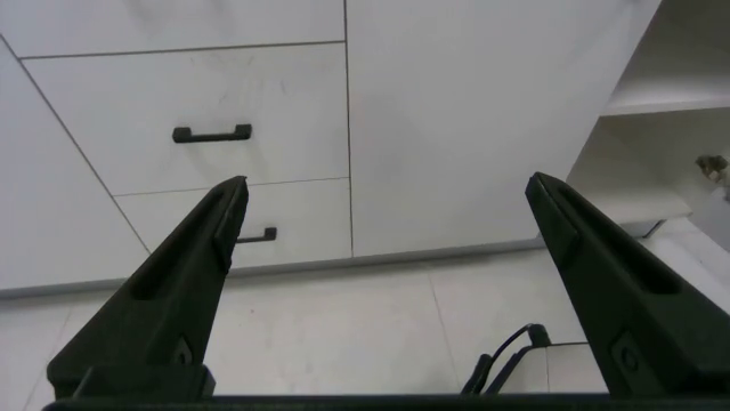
Question: Distance of the spot at (x=404, y=336) relative to the spot at (x=414, y=206)? Answer in centimeters. Reply in plain English.
Answer: Roughly 26 centimetres in a straight line.

Question: Next: the spot at (x=601, y=176) or the spot at (x=436, y=24), which is closer to the camera? Reply in plain English.
Answer: The spot at (x=436, y=24), I think.

Question: Estimate how far the spot at (x=436, y=24) lies from the spot at (x=601, y=176) in the physical scene. Answer in centimeters. Reply in plain English.
Answer: Approximately 64 centimetres.

Question: Give me the depth of the spot at (x=79, y=193). Answer in centimeters. Reply in plain English.
Answer: 56 centimetres from the camera.

Question: The spot at (x=414, y=206) — depth? Answer in centimeters. Reply in plain English.
Answer: The spot at (x=414, y=206) sits about 66 centimetres away.

Question: Would you say the spot at (x=46, y=109) sits under 30 centimetres away from the camera? Write 1 for yes and 0 for no.
Answer: 0

Question: Looking at this photo, what's the depth of the spot at (x=404, y=336)? Answer in centimeters. Reply in plain English.
Answer: Maybe 73 centimetres.

Question: distance from the spot at (x=79, y=193) to the spot at (x=46, y=109)? Answer in centimeters. Reply in plain English.
Answer: Straight line: 14 centimetres.

